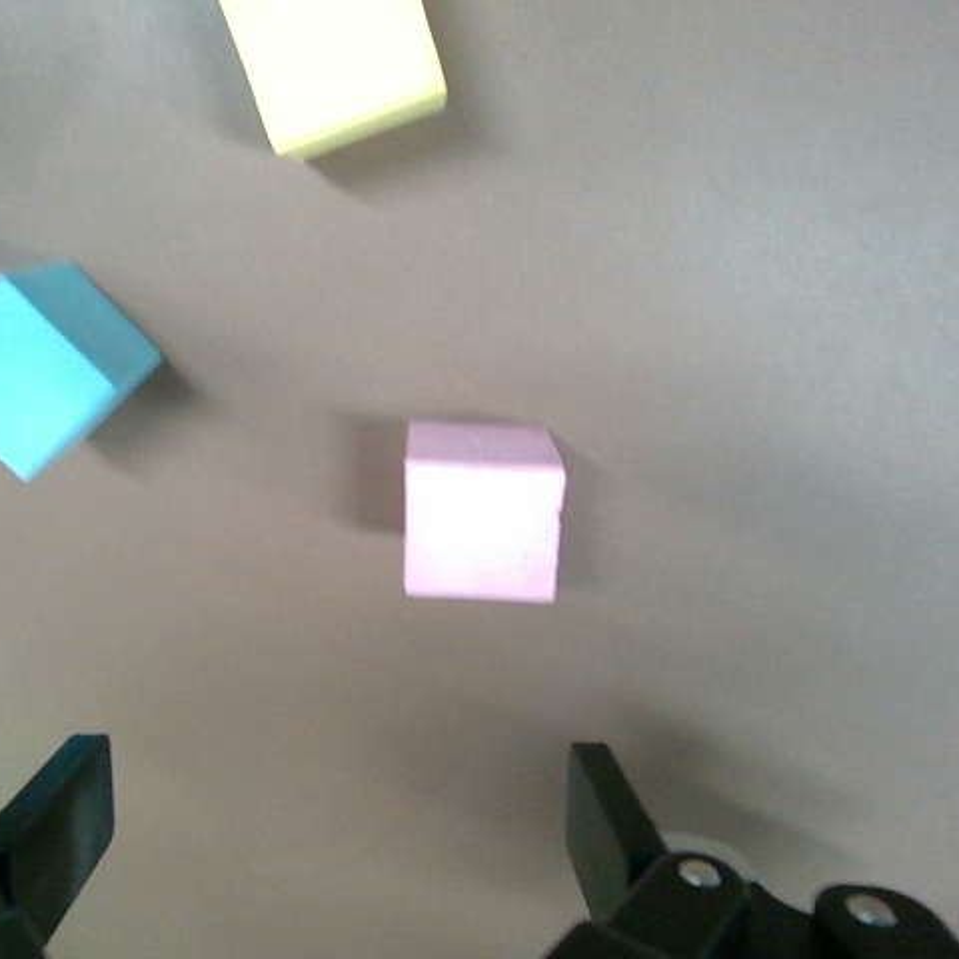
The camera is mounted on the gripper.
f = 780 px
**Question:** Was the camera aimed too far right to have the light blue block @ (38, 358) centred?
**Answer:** yes

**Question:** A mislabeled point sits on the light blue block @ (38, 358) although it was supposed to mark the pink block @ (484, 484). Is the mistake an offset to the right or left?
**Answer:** left

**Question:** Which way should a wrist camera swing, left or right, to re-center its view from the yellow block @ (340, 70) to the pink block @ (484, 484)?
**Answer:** right

